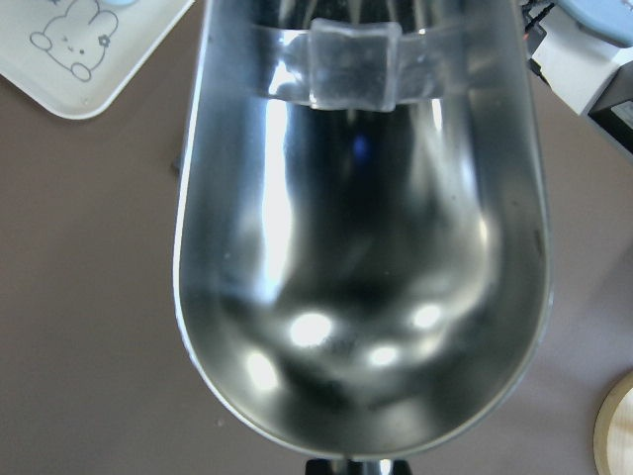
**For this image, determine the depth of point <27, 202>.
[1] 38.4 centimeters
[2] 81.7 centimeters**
1

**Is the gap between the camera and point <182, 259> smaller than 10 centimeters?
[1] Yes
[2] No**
2

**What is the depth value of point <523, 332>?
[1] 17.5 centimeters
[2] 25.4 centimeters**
1

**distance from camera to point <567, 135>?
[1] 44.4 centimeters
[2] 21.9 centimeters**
1

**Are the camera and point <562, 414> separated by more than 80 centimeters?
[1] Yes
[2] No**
2

